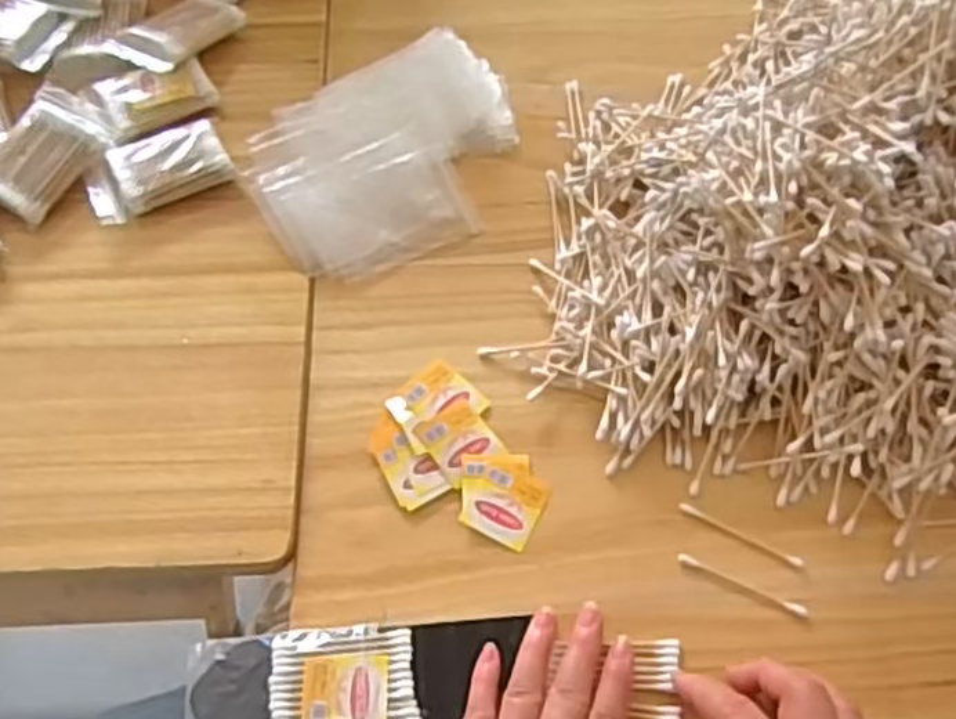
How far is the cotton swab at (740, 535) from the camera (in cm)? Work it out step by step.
Edge pixels: (679, 505), (804, 567)
True span ~ 7.7 cm
Span in the image = sqrt((804 - 679)**2 + (567 - 505)**2) = 140 px
Focal length ~ 980 px
Distance = focal length * true span / span in the image = 980 * 7.7 / 140 = 53.9 cm
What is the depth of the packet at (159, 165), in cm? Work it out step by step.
Edge pixels: (88, 198), (223, 145)
True span ~ 9.7 cm
Span in the image = sqrt((223 - 88)**2 + (198 - 145)**2) = 145 px
Distance = focal length * true span / span in the image = 980 * 9.7 / 145 = 65.6 cm
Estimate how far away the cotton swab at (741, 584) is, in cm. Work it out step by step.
Edge pixels: (676, 556), (809, 615)
True span ~ 7.8 cm
Span in the image = sqrt((809 - 676)**2 + (615 - 556)**2) = 145 px
Distance = focal length * true span / span in the image = 980 * 7.8 / 145 = 52.7 cm
